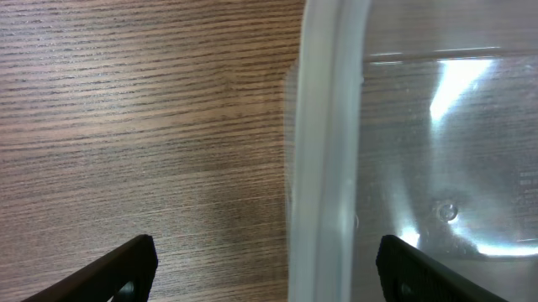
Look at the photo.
Give me the depth of the container at (412, 103).
A: 11.5 inches
B: 5.3 inches
Answer:
B
Left or right: which way must the jaws travel to line up with the container at (412, 103)?
A: right
B: left
Answer:
A
Measure how far the container at (412, 103) sits above or below the gripper's centerline in the wrist view.
A: 1.4 inches down
B: 1.4 inches up
Answer:
B
